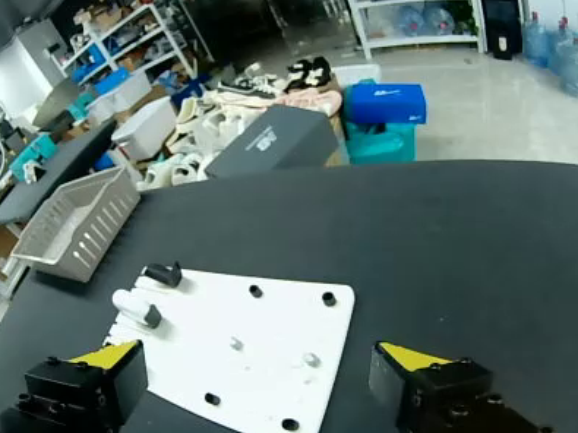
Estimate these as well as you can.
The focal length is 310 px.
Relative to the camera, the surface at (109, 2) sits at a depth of 101.9 in.
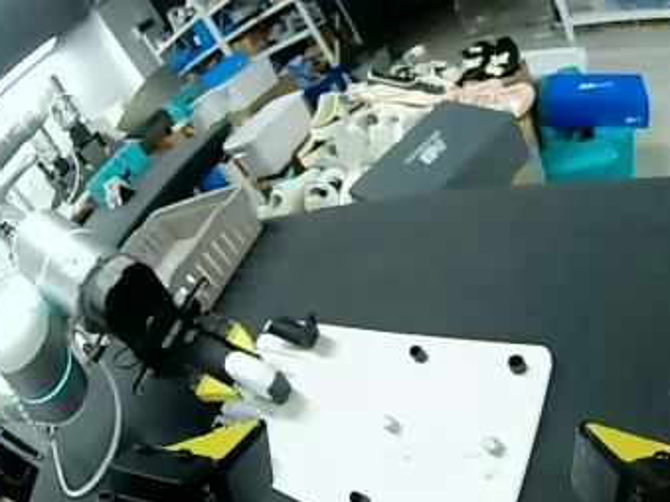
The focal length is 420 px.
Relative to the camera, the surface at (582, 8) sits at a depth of 88.2 in.
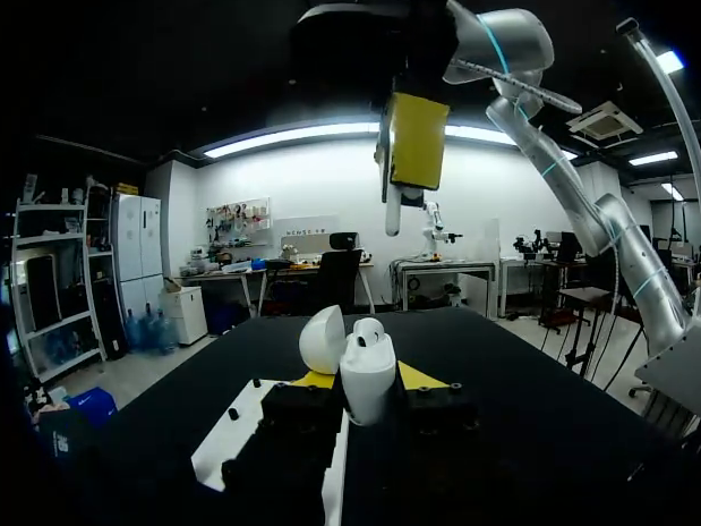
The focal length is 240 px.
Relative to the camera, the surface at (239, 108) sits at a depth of 102.4 in.
